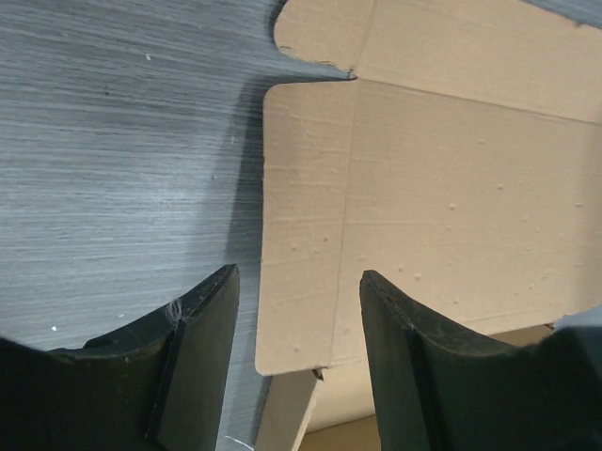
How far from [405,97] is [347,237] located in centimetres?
9.4

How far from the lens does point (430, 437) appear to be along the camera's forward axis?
7.3cm

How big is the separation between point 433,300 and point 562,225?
0.154 metres

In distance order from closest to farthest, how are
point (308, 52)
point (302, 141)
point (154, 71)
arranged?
point (154, 71)
point (308, 52)
point (302, 141)

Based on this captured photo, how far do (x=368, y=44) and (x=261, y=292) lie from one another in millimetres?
147

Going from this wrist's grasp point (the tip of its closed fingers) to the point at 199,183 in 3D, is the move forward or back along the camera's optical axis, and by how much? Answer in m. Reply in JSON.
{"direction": "forward", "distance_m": 0.057}

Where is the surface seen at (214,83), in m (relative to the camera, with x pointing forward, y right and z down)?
(0.182, -0.043, -0.072)

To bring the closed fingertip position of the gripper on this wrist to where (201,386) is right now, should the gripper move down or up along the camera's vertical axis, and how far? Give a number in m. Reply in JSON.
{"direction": "down", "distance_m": 0.025}

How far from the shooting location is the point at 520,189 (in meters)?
0.296

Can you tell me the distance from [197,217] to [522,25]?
237 mm

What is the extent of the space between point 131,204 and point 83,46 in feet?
0.254

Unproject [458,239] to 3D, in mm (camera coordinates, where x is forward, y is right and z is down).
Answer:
(273, 117, 9)

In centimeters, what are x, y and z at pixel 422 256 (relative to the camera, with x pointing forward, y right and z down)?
(25.9, 8.5, 2.1)

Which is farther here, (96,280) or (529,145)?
(529,145)

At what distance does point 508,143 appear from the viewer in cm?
27.9

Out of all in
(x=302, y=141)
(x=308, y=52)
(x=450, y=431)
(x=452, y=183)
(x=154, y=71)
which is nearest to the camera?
(x=450, y=431)

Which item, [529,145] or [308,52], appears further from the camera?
[529,145]

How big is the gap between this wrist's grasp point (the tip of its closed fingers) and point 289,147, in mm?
86

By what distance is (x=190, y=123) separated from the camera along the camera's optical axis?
18.8 cm

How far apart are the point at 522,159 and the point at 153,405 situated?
1.030ft

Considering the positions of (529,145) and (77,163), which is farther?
(529,145)

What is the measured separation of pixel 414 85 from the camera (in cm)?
22.5

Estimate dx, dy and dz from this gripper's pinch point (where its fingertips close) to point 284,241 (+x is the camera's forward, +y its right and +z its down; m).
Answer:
(0.055, -0.007, -0.009)

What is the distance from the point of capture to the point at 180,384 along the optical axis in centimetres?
7.9

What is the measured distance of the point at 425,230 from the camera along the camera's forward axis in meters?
0.259

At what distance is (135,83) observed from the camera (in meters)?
0.169

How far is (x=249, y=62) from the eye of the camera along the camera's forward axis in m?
0.183
